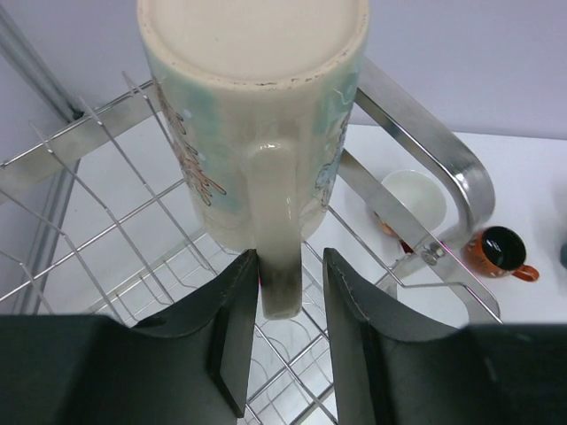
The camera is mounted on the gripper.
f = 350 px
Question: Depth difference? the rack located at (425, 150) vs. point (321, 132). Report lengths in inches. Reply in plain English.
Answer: Estimated 1.9 in.

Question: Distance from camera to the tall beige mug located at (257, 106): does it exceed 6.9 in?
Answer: no

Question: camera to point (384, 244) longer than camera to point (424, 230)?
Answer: yes

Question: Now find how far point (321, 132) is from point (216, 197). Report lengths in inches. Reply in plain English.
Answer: My estimate is 2.2 in.

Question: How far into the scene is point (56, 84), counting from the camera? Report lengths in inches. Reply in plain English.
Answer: Its depth is about 22.8 in.

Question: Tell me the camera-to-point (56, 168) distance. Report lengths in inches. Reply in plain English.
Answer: Estimated at 9.0 in.

